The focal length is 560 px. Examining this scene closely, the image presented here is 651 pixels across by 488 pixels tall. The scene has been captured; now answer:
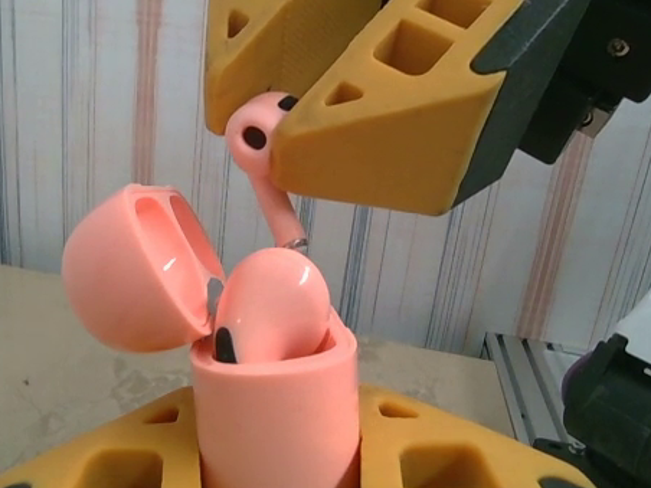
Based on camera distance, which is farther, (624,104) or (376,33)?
(624,104)

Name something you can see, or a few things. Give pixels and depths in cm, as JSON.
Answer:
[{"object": "lid", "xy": [130, 269], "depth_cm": 7.1}, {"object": "charging case", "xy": [271, 444], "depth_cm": 6.5}]

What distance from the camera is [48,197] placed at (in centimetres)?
76.4

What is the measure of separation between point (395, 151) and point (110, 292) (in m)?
0.05

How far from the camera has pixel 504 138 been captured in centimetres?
11.6

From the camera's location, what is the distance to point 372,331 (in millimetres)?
763

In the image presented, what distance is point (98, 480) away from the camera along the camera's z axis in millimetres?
69

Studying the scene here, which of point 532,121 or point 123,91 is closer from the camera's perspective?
point 532,121

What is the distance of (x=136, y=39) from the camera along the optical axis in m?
0.68

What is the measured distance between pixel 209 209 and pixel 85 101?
8.69 inches

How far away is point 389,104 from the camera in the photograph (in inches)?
3.63

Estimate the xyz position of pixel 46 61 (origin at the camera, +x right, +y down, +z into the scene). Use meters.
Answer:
(-0.372, -0.244, 0.703)

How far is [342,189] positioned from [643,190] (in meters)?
0.67

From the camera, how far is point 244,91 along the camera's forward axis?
0.356ft

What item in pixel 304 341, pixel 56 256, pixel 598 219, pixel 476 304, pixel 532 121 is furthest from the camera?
pixel 56 256

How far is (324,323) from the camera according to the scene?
7.4 centimetres

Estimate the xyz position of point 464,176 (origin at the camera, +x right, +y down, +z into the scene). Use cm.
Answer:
(2.6, -1.3, 10.8)
